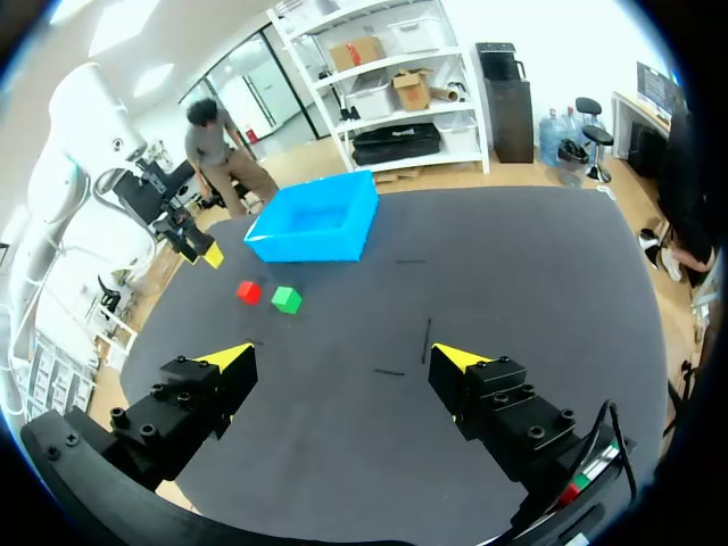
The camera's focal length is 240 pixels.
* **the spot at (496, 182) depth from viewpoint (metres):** 1.42
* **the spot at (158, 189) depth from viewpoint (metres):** 0.23
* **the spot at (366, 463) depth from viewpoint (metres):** 0.19
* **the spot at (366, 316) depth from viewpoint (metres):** 0.31
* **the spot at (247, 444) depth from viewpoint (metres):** 0.24
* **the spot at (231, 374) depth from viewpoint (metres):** 0.08
